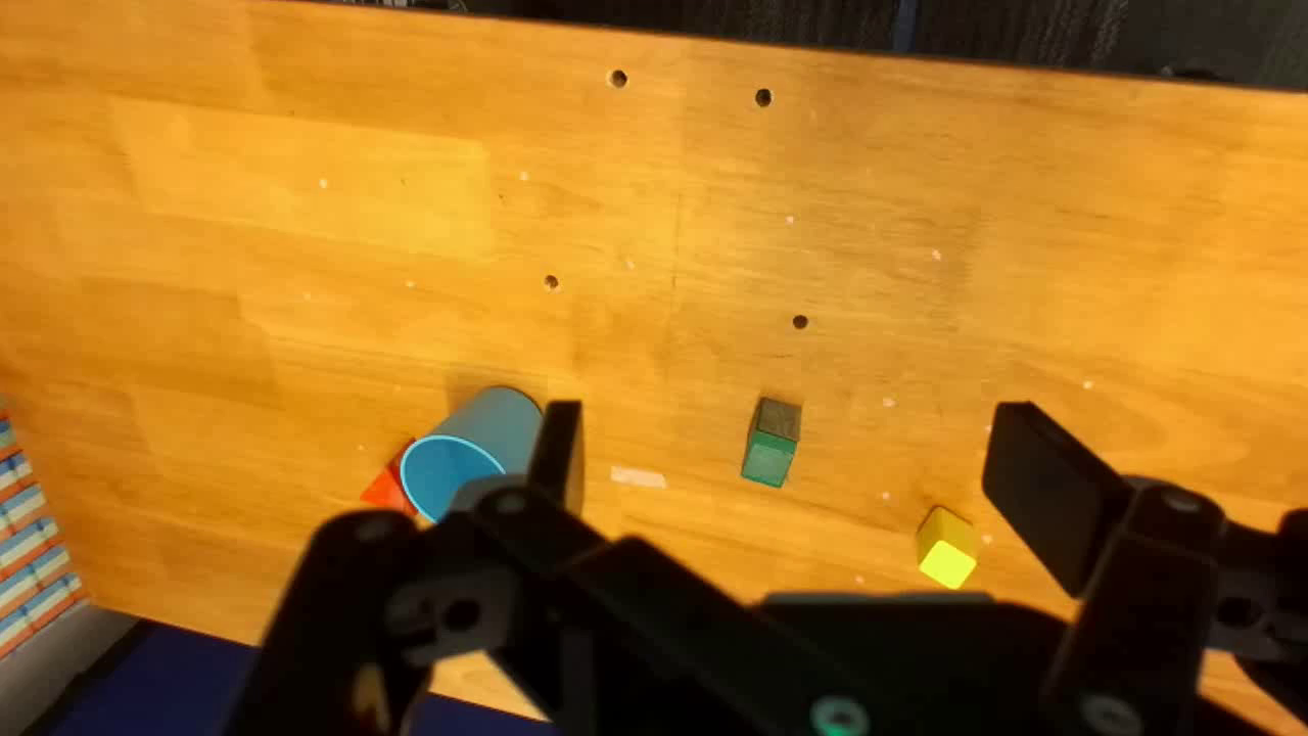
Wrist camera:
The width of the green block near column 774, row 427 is 0.030 metres.
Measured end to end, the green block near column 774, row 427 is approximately 0.053 metres.
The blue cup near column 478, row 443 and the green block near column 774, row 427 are 0.184 metres apart.
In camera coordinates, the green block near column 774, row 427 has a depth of 0.473 metres.
